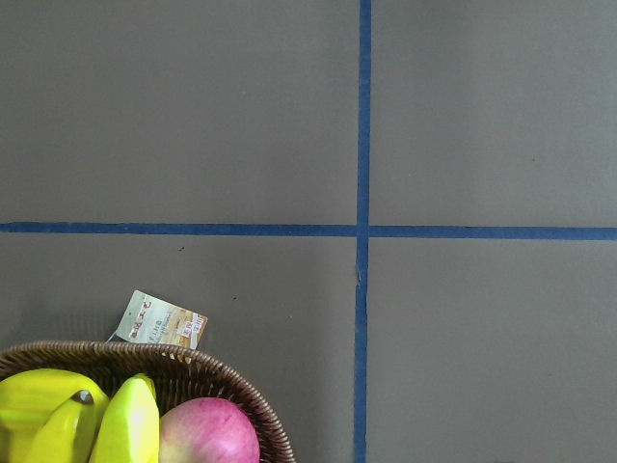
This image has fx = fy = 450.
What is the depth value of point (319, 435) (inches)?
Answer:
Approximately 14.7 inches.
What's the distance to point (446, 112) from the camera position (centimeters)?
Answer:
Around 38.0 centimeters.
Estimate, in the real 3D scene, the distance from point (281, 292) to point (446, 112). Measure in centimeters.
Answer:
Looks like 20.9 centimeters.
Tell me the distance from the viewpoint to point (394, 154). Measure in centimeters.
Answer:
I'd estimate 38.2 centimeters.
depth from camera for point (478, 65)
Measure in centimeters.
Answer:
It's 38.0 centimeters away.
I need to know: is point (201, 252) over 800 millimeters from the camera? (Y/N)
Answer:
N
